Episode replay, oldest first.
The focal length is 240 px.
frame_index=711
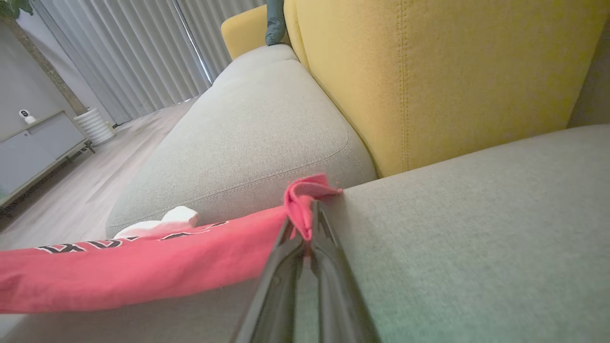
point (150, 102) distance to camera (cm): 327.4
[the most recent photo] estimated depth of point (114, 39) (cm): 280.8
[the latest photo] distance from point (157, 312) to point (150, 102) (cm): 394.6
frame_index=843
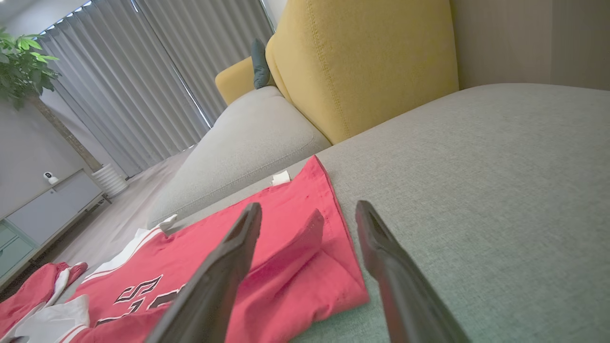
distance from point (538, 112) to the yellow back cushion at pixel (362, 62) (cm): 31.2
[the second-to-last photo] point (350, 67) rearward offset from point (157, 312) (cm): 24.1
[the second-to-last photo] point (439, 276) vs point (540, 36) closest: point (439, 276)
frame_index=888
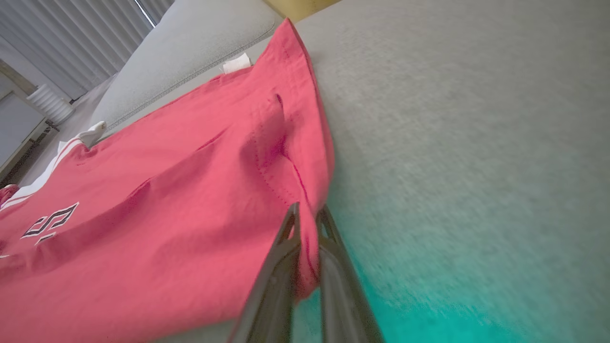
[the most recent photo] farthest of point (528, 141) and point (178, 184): point (178, 184)
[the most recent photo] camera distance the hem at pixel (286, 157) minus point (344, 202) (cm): 2.5
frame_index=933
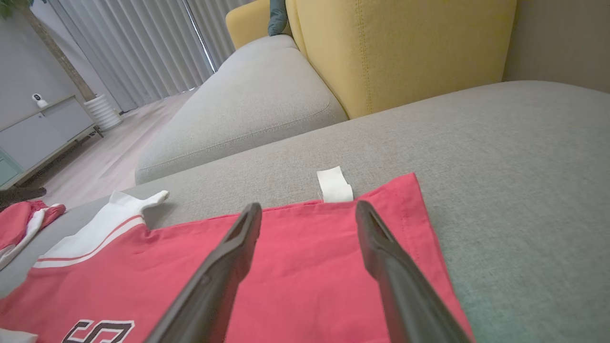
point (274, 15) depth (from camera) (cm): 198.1
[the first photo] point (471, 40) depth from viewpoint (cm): 26.8
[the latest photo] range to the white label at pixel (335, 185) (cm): 22.4
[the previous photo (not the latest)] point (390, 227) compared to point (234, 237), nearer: point (390, 227)
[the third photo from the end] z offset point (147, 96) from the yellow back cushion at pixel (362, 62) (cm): 280.3
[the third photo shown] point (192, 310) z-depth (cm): 10.8
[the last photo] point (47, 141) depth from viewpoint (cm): 199.7
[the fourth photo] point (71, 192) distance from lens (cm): 155.3
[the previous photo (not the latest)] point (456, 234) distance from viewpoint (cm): 8.9
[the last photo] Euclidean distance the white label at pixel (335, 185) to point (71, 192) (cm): 210.5
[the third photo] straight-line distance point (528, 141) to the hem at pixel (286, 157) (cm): 11.4
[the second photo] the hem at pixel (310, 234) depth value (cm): 18.5
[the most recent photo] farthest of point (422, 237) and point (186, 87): point (186, 87)
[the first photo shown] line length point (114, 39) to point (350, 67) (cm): 379.2
